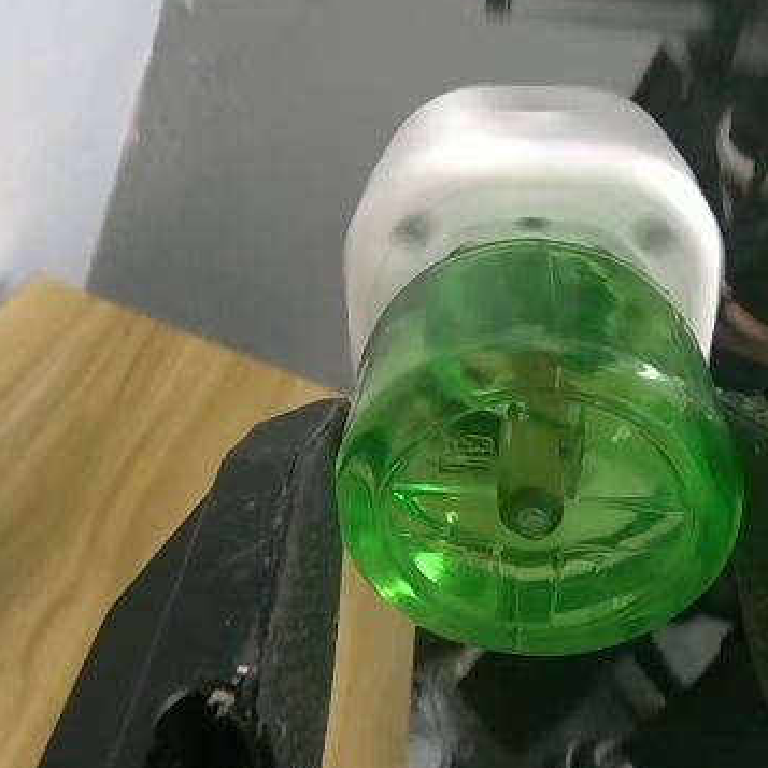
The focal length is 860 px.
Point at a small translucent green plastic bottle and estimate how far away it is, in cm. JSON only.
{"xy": [538, 480], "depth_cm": 8.7}
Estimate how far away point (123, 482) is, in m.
0.442
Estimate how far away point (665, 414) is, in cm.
8.2
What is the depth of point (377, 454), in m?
0.086
